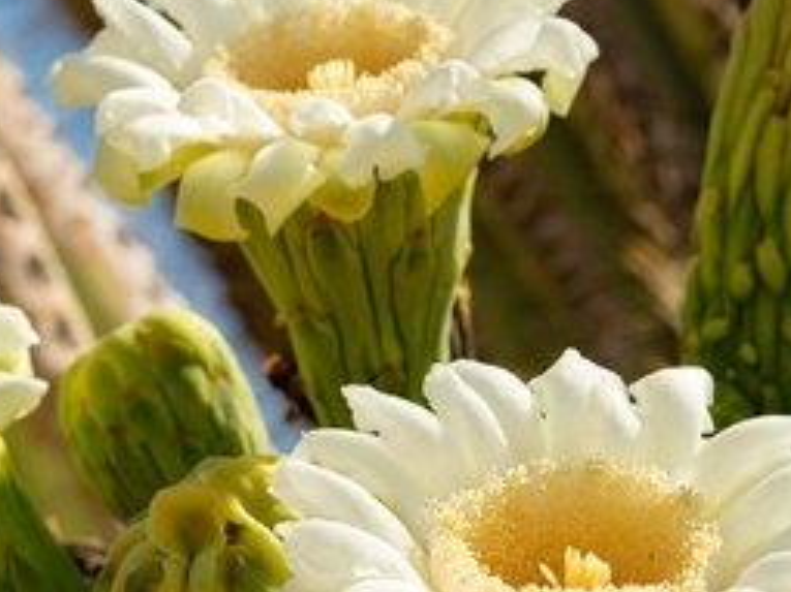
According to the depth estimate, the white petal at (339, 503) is 63 centimeters from the camera.
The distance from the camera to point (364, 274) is 75 centimeters.
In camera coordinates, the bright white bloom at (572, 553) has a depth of 64 centimeters.
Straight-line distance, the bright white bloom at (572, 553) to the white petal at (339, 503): 3 centimeters.
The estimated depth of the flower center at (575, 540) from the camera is 64 centimeters.
